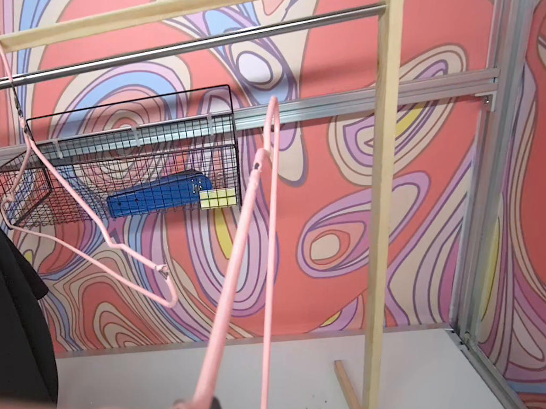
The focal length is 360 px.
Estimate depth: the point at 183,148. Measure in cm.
Around 63.6 centimeters

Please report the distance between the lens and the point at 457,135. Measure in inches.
Around 27.4 inches

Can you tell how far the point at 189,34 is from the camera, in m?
Around 0.583 meters

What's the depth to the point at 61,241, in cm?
Around 66.5 centimeters

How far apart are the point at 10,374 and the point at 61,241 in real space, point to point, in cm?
Around 30.9 centimeters

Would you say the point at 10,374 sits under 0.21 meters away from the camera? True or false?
False

